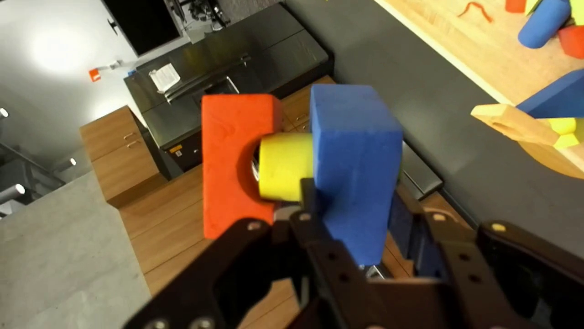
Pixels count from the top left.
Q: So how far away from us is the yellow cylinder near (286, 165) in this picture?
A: 16.5 cm
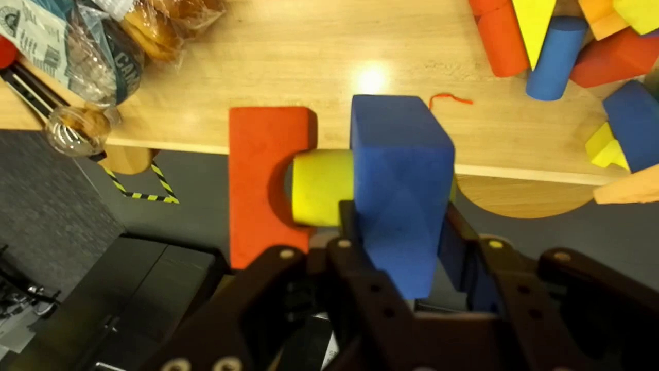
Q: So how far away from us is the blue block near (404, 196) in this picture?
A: 14.8 cm
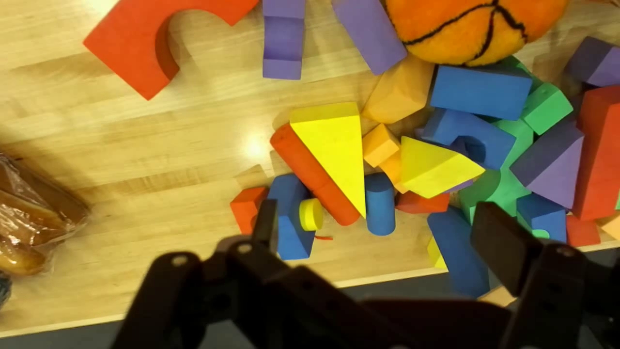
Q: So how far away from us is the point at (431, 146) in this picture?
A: 36.4 cm
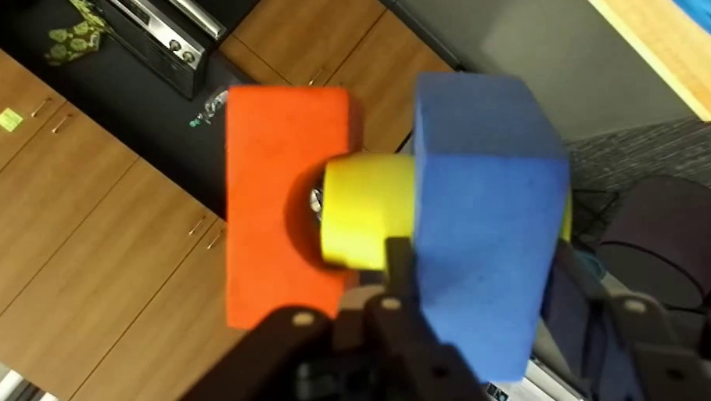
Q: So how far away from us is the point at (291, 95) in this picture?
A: 17.4 cm
